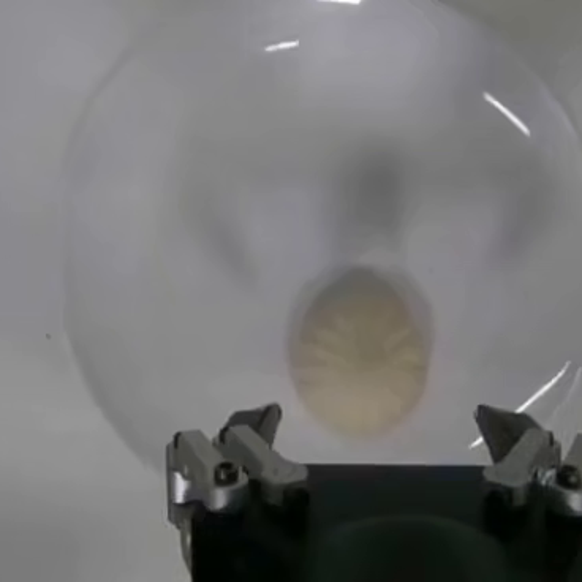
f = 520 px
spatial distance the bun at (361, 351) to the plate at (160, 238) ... 5.2 inches
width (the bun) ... 3.4 inches
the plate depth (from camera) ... 11.5 inches
